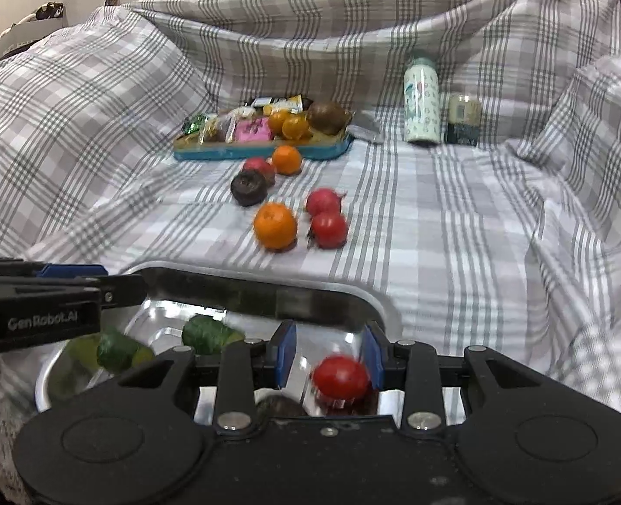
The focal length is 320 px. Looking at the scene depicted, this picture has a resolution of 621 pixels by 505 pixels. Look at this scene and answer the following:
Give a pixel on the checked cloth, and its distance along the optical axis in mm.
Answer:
[475, 233], 299 mm

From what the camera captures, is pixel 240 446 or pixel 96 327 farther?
pixel 96 327

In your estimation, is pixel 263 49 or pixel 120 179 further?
pixel 263 49

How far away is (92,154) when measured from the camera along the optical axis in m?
0.427

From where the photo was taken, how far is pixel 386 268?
271mm

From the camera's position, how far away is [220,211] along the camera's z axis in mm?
362

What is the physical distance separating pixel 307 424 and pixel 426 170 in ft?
1.391

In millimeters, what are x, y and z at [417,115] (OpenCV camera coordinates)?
(173, -225, 478)

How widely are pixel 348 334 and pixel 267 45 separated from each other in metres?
0.539

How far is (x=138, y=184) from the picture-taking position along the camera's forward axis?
1.328ft

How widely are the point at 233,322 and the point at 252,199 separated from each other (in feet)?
0.511

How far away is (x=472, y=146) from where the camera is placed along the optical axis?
0.484 m

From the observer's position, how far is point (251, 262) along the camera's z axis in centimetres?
28.6

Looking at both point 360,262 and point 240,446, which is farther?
point 360,262

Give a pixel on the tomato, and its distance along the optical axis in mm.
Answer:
(341,377), 186 mm

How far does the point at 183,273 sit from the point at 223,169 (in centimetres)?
23.4

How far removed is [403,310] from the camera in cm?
23.6

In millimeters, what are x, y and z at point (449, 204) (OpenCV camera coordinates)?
(159, -55, 346)

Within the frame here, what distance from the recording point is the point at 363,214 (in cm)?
33.7
